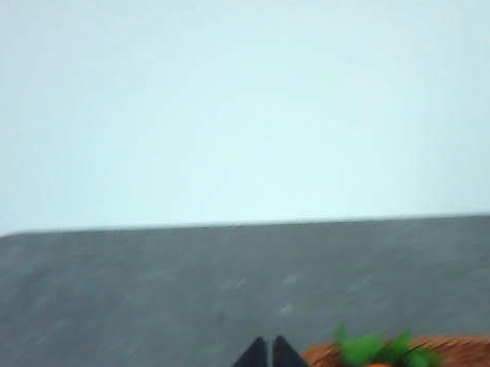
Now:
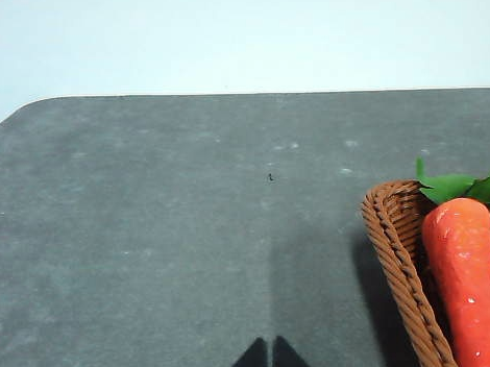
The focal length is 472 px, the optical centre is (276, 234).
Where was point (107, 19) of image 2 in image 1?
[72, 167]
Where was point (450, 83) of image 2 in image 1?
[374, 215]
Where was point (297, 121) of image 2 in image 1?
[243, 256]
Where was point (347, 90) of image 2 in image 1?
[287, 221]
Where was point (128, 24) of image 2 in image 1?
[91, 171]
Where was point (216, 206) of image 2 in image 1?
[171, 354]
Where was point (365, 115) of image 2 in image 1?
[302, 248]
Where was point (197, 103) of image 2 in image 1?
[153, 237]
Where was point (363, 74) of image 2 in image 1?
[300, 209]
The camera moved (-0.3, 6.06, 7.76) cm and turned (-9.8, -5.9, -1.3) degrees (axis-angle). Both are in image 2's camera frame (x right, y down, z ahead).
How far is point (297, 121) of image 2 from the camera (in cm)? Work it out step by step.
In image 1: (243, 256)
Lens distortion: small
With the camera's turn undone = (243, 256) rotated by (9.8, 5.9, 1.3) degrees = (292, 175)
Parallax in y = 175 − 121 = 54 px
Pixels from centre = 175 − 234 = -59 px
Depth = (focal length × move down − pixels from centre × move ahead) / parallax = (472 × 6.06 − (-59) × 7.76) / 54 = (2860.32 − (-457.84)) / 54 = 3318.16 / 54 = 61.4 cm
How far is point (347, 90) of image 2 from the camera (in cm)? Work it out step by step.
In image 1: (287, 221)
Lens distortion: small
With the camera's turn undone = (287, 221) rotated by (9.8, 5.9, 1.3) degrees = (338, 139)
Parallax in y = 139 − 90 = 49 px
Pixels from centre = 139 − 234 = -95 px
Depth = (focal length × move down − pixels from centre × move ahead) / parallax = (472 × 6.06 − (-95) × 7.76) / 49 = (2860.32 − (-737.2)) / 49 = 3597.52 / 49 = 73.4 cm
